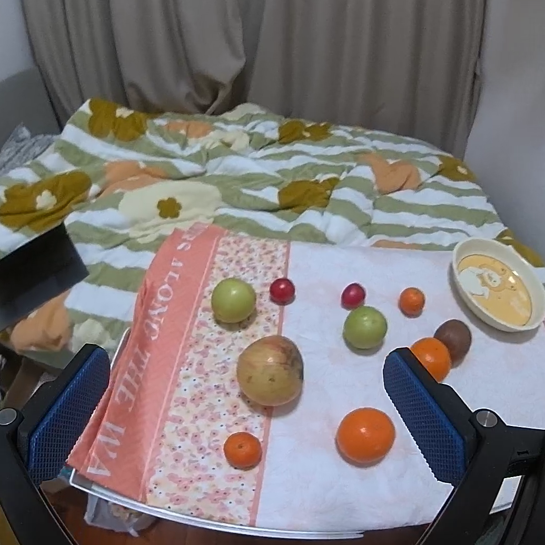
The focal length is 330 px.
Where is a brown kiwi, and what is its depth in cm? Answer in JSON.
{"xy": [454, 333], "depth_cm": 33.3}
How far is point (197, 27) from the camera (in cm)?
108.3
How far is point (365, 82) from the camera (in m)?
1.27
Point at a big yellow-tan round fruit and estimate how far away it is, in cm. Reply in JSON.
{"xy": [269, 366], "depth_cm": 28.6}
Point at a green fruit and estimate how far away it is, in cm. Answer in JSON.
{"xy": [366, 326], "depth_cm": 34.5}
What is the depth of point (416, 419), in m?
0.08
